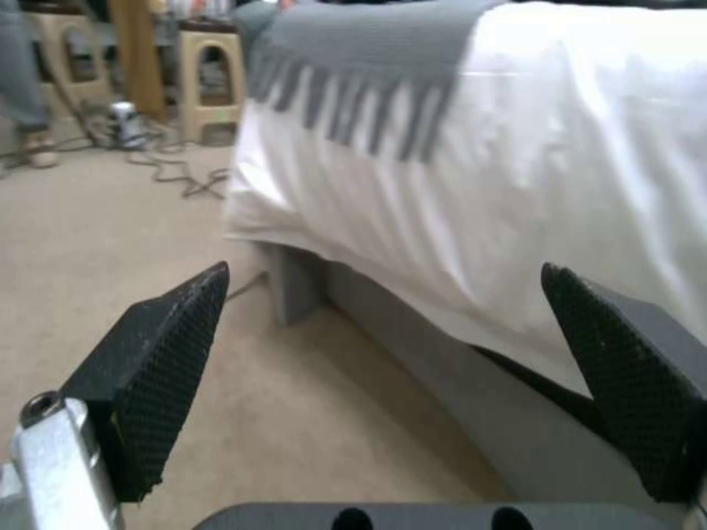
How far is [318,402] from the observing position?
0.680m

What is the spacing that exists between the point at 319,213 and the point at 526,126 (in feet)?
1.064

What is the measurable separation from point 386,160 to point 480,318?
193mm

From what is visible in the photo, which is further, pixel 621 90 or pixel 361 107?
pixel 361 107

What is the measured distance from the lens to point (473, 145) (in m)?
0.393

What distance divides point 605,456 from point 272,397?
1.743 ft

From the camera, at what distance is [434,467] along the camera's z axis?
0.600 m

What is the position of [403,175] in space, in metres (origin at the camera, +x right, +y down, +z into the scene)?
(0.060, -0.086, 0.451)

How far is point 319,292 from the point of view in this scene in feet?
2.783

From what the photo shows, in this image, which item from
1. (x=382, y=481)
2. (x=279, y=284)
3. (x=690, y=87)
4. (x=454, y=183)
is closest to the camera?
(x=690, y=87)

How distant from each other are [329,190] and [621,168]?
0.365 m

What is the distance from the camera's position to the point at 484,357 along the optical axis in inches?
22.29

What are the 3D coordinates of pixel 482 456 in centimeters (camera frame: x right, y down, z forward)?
(22.4, 25.3, 62.3)

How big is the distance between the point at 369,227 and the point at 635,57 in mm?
320

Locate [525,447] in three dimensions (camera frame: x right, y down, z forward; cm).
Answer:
(26.3, 21.2, 54.7)

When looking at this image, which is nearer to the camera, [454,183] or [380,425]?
[454,183]

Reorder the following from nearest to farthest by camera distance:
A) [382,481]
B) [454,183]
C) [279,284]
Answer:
[454,183] → [382,481] → [279,284]

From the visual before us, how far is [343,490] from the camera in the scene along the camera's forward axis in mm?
558

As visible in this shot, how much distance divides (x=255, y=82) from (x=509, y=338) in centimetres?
51.7

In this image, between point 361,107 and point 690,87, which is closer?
point 690,87

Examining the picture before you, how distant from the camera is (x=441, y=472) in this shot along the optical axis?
1.954ft

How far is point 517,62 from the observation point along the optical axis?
1.208 ft

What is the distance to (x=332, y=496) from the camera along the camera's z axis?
55.1cm
